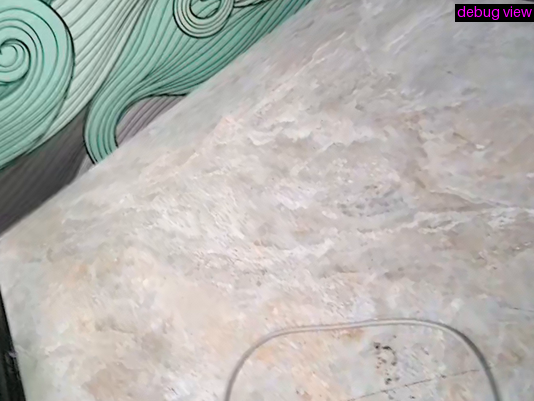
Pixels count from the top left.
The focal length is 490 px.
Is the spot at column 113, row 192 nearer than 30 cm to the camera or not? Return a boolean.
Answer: False
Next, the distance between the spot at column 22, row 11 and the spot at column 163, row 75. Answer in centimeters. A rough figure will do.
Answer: ~24 cm
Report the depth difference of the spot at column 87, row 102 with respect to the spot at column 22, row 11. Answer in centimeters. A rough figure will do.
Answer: ~11 cm
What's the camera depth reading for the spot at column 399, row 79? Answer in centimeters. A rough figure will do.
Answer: ~62 cm
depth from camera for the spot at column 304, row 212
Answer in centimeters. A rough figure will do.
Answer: ~53 cm
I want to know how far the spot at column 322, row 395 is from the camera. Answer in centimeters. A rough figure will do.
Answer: ~41 cm
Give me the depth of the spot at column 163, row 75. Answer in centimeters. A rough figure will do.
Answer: ~77 cm
